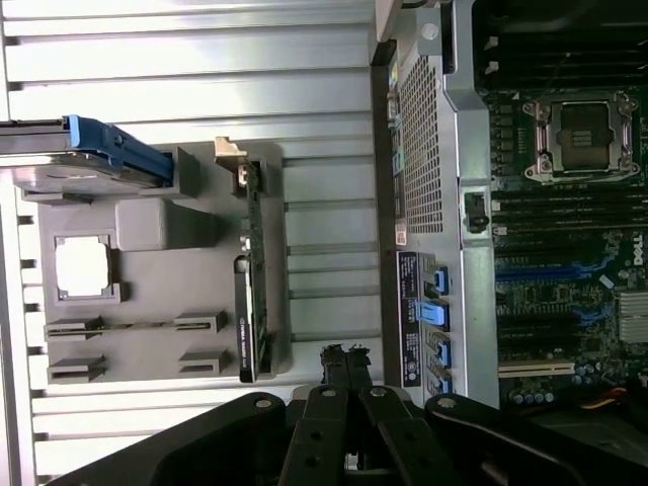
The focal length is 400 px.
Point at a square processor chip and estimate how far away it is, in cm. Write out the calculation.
Pixel: (81, 269)
Edges: (82, 236), (85, 299)
Apparent span = sqrt((85 - 82)^2 + (299 - 236)^2) = 63 px
True span ≈ 5.4 cm
Distance from the camera = focal length * true span / apparent span = 400 * 5.4 / 63 = 34.3 cm
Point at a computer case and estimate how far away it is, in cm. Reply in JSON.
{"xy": [425, 151], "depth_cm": 24.7}
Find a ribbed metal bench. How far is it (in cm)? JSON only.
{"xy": [182, 60], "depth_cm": 35.5}
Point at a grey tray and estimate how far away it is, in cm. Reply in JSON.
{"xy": [152, 294], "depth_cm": 35.5}
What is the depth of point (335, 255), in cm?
36.1
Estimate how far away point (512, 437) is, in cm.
8.5
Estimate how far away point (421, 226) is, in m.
0.26
